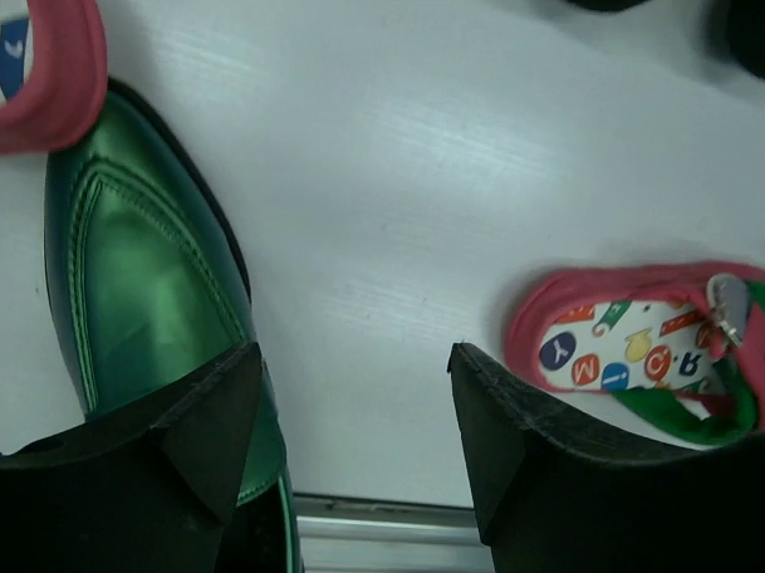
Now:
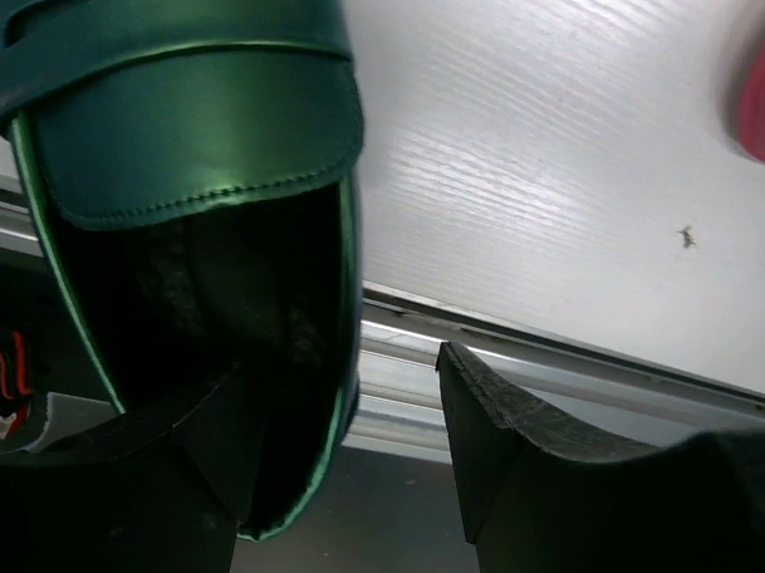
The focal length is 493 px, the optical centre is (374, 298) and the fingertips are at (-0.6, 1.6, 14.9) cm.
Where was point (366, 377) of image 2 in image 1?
[311, 559]
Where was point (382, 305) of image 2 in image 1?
[317, 501]
